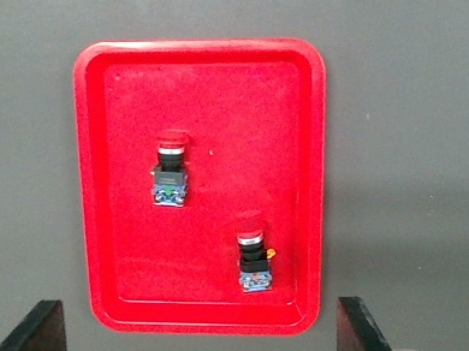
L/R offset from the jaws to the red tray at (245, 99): 1 inch to the right
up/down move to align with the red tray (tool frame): 4 inches up
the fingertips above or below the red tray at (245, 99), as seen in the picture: below
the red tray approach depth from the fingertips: 14 inches
